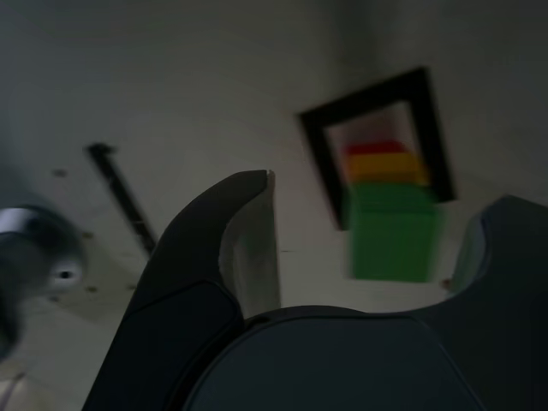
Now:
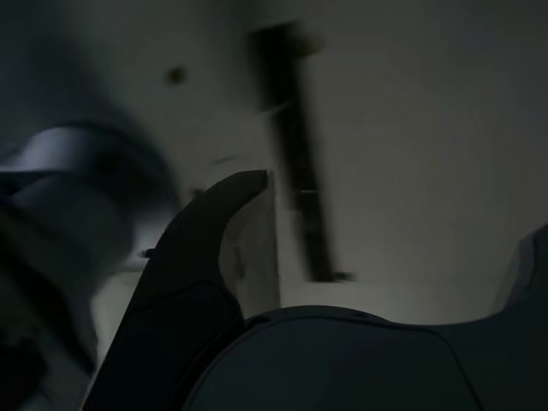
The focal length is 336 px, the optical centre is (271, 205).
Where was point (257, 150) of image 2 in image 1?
[107, 204]
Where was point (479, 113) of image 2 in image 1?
[194, 166]
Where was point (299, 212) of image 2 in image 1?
[140, 236]
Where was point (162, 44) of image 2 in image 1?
[50, 160]
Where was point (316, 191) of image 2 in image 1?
[143, 221]
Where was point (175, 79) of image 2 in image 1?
[61, 174]
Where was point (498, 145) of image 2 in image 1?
[211, 179]
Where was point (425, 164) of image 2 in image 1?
[185, 196]
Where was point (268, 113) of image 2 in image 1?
[106, 184]
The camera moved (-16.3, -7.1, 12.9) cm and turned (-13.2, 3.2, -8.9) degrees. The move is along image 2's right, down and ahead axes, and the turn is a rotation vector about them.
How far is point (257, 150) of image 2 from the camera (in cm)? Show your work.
Match in image 1: (107, 204)
Lens distortion: small
Without the rotation = (107, 204) rotated by (13.2, -3.2, 8.9) degrees = (85, 95)
Disparity in x = 85 - 257 = -172 px
Pixels from centre = 85 - 271 = -186 px
Depth = (focal length * move right - pixels from centre * move ahead) / disparity = (336 * (-16.3) - (-186) * 12.9) / (-172) = (-5476.8 - (-2399.4)) / (-172) = -3077.4 / (-172) = 17.9 cm
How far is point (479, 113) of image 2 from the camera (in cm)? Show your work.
Match in image 1: (194, 166)
Lens distortion: small
Without the rotation = (194, 166) rotated by (13.2, -3.2, 8.9) degrees = (182, 69)
Disparity in x = 182 - 479 = -297 px
Pixels from centre = 182 - 271 = -89 px
Depth = (focal length * move right - pixels from centre * move ahead) / disparity = (336 * (-16.3) - (-89) * 12.9) / (-297) = (-5476.8 - (-1148.1)) / (-297) = -4328.7 / (-297) = 14.6 cm
